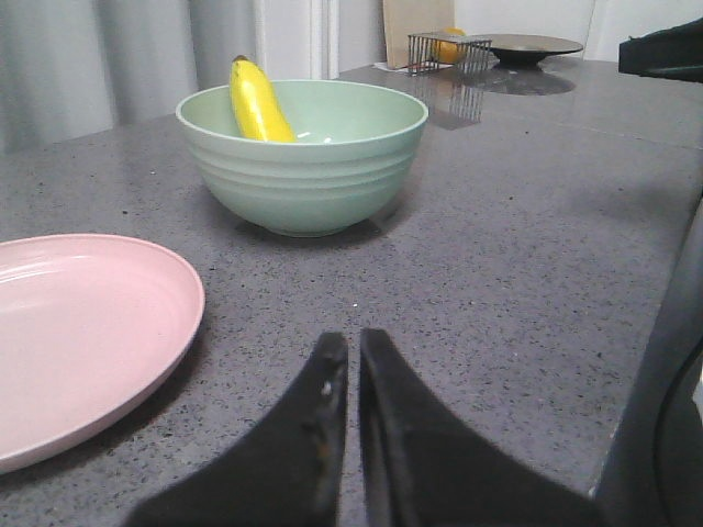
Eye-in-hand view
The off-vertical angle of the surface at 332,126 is 17 degrees.
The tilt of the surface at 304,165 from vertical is 12 degrees.
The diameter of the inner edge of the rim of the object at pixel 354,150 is 0.19 m.
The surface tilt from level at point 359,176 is 77 degrees.
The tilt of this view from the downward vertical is 59 degrees.
